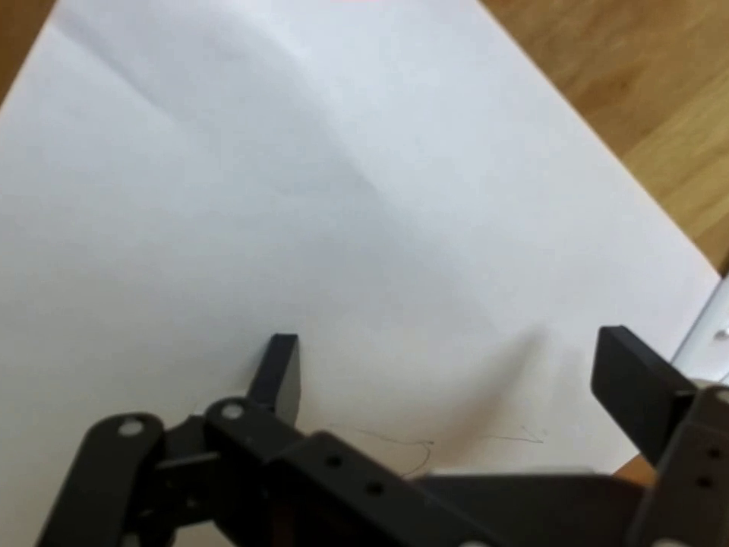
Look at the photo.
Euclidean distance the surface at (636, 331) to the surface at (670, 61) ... 10.2 cm
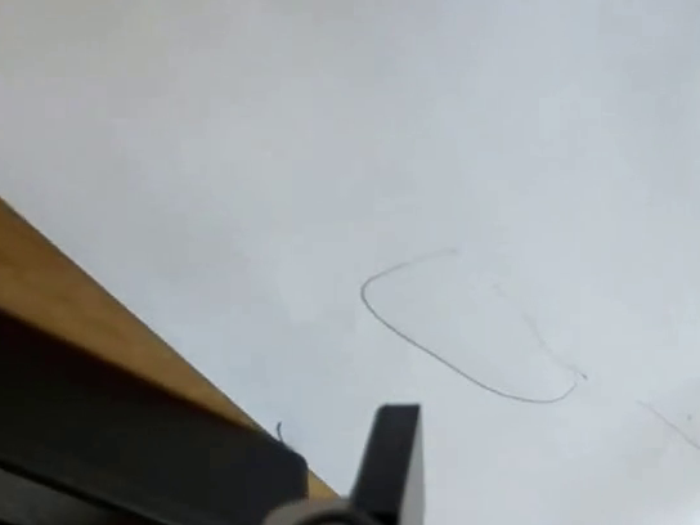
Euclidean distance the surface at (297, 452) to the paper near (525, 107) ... 15.7 cm
